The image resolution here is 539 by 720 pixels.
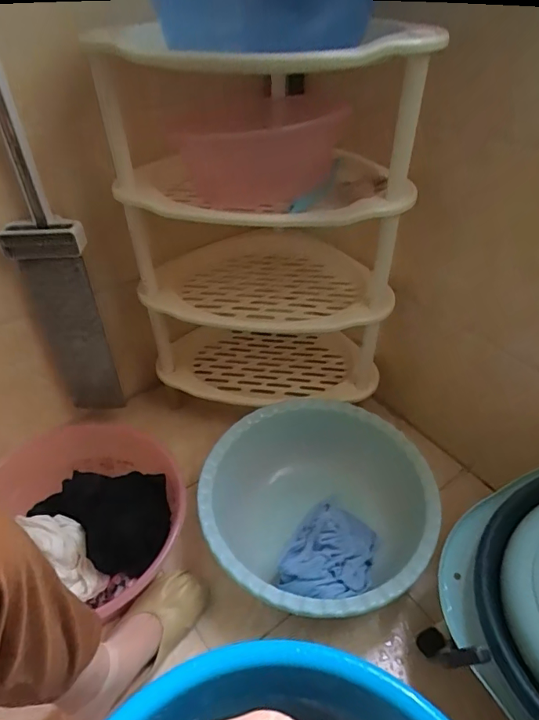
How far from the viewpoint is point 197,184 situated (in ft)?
2.458

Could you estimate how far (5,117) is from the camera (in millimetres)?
615

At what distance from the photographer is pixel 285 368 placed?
3.348 feet

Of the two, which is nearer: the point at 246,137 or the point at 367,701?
the point at 367,701

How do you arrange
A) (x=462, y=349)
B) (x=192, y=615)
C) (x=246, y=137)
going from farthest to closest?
(x=462, y=349)
(x=192, y=615)
(x=246, y=137)

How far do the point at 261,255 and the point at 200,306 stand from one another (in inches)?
8.08

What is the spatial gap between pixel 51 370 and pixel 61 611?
1.794ft

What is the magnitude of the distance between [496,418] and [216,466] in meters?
0.513

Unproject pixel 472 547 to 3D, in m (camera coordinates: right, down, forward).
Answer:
(0.275, 0.254, 0.622)

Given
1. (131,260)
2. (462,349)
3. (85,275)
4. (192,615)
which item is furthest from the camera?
(131,260)

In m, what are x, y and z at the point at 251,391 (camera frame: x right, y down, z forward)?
(-0.039, 0.067, 0.969)

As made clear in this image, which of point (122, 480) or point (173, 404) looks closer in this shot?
point (122, 480)

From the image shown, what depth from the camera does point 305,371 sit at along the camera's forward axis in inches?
40.11

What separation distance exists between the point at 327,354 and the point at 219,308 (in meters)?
0.292

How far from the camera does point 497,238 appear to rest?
2.402ft

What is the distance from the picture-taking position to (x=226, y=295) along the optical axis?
0.887m

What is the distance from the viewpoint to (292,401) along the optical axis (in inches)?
35.66

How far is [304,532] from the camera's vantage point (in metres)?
0.773

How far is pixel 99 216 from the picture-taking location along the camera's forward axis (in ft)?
3.187

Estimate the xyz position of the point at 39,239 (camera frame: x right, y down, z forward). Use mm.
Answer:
(-356, -186, 712)

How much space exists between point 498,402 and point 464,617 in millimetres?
389

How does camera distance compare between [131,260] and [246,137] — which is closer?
[246,137]

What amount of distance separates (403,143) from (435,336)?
40.0 cm
